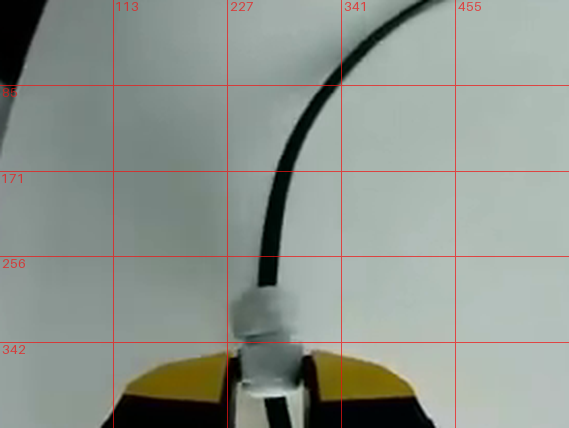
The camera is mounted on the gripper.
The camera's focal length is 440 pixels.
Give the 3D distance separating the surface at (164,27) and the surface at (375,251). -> About 17.8 cm apart.
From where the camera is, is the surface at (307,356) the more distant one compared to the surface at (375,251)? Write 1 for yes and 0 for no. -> 0
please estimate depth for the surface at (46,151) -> Approximately 20.0 cm.
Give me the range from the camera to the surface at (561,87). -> The surface at (561,87) sits about 18.7 cm away.
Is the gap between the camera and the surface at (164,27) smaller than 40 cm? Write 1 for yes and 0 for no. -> 1
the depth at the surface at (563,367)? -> It's about 13.2 cm away.
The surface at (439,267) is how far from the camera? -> That's 15.6 cm.
